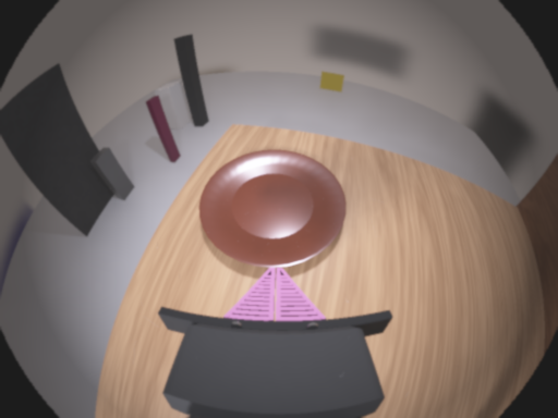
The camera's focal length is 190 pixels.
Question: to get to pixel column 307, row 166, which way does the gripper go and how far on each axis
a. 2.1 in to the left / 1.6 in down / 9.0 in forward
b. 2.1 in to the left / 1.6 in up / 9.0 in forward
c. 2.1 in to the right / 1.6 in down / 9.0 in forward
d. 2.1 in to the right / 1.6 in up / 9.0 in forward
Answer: d

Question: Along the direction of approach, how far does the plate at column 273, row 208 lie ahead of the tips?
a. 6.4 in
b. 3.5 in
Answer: a

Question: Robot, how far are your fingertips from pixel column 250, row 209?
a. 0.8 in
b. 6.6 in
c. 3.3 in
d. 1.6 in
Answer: b

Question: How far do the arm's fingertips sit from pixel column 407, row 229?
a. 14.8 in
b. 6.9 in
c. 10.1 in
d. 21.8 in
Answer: c

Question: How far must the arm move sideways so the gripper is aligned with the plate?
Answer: 0.3 in to the left

